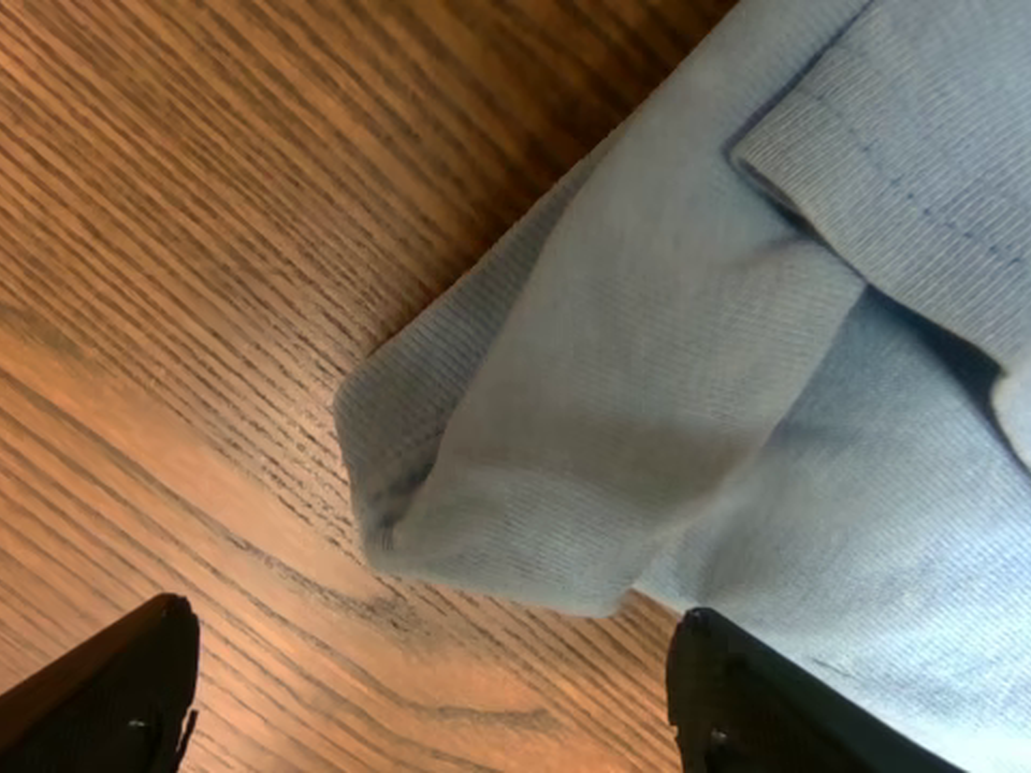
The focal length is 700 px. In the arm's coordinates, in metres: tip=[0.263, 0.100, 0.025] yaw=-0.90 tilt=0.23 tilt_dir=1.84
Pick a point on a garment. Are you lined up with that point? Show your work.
Garment: at (748, 404)
Where the gripper would land: (452, 570)
Gap right in the image ≈ 0.040 m
Gap up in the image ≈ 0.030 m
Image right, in the arm's axes = (cos(yaw), sin(yaw)) = (cos(-0.90), sin(-0.90)) = (0.622, -0.783)
Image up, in the arm's axes = (-sin(yaw), cos(yaw)) = (0.783, 0.622)
Move = gap right * image right + gap up * image up = 0.040 * (0.622, -0.783) + 0.030 * (0.783, 0.622) = (0.048, -0.013) m
Goal = tip + move = (0.263, 0.100) + (0.048, -0.013) = (0.311, 0.087) m
Length of the move = sqrt(0.048^2 + (-0.013)^2) = 0.050 m
Lined up (within 0.02 m)? 0.050 >= 0.02, so no
